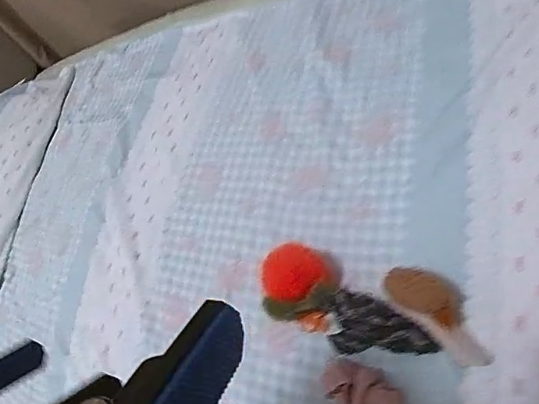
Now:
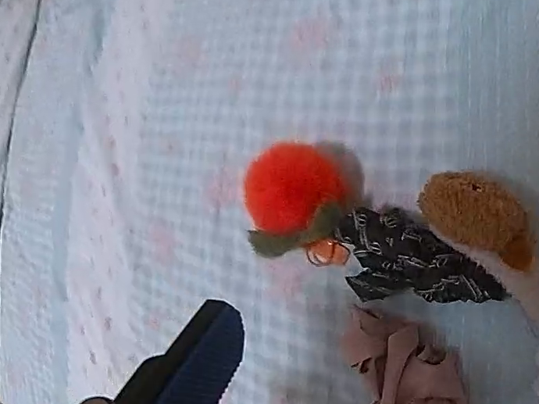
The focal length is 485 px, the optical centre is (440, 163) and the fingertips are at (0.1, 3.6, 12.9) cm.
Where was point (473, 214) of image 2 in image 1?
[417, 290]
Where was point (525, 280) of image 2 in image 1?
[450, 336]
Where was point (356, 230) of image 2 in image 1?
[338, 303]
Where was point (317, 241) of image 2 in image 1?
[308, 312]
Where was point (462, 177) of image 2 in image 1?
[411, 269]
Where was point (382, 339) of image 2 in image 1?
[352, 374]
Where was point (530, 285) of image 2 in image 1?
[454, 340]
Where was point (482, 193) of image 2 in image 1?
[423, 277]
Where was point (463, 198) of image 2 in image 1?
[411, 280]
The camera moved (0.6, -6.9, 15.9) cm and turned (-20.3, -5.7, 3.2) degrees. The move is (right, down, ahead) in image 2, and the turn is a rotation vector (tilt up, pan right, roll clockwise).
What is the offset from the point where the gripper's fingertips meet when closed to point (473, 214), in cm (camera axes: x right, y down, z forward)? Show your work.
In image 1: (417, 290)
Lens distortion: small
Without the rotation = (417, 290) rotated by (20.3, 5.7, -3.2) degrees = (468, 115)
Shift in y = 115 - 214 = -99 px
Pixels from centre = 115 - 163 = -48 px
Depth = (focal length × move down - pixels from centre × move ahead) / shift = (485 × (-6.9) - (-48) × 15.9) / (-99) = (-3346.5 - (-763.2)) / (-99) = -2583.3 / (-99) = 26.1 cm
Right of the camera = (x - centre x) × depth / focal length = (473 - 440) × 26.1 / 485 = 1.8 cm
Down from the camera = (y - centre y) × depth / focal length = (214 - 163) × 26.1 / 485 = 2.7 cm
Offset = (right, down, depth) - fingertips = (1.8, 2.7, 26.1) - (0.1, 3.6, 12.9) = (1.7, -0.9, 13.2) cm
Between the fingers? no
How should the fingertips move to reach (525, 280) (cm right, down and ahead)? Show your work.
In image 1: (450, 336)
Lens distortion: small
Without the rotation = (450, 336) rotated by (20.3, 5.7, -3.2) degrees = (502, 156)
Shift in y = 156 - 280 = -124 px
Pixels from centre = 156 - 163 = -7 px
Depth = (focal length × move down - pixels from centre × move ahead) / shift = (485 × (-6.9) - (-7) × 15.9) / (-124) = (-3346.5 - (-111.3)) / (-124) = -3235.2 / (-124) = 26.1 cm
Right of the camera ≈ 4.7 cm
Down from the camera ≈ 6.5 cm
Offset = (right, down, depth) - fingertips = (4.7, 6.5, 26.1) - (0.1, 3.6, 12.9) = (4.6, 2.9, 13.2) cm
Between the fingers? no
